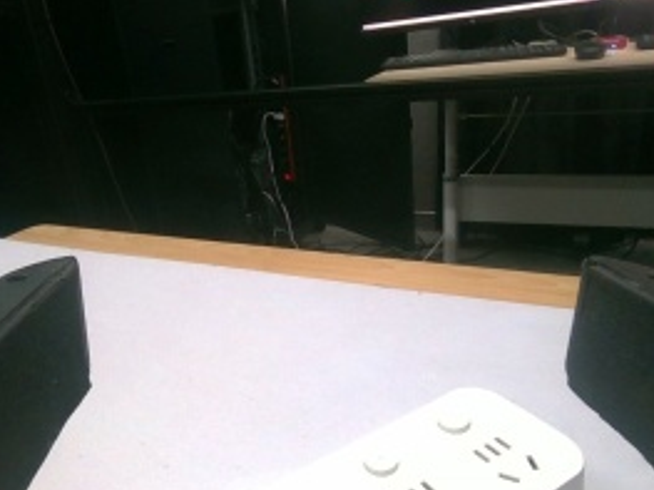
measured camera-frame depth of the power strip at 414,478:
9 inches
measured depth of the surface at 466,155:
80 inches
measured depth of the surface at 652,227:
64 inches
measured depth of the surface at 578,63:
46 inches
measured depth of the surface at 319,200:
91 inches
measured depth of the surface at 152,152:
65 inches
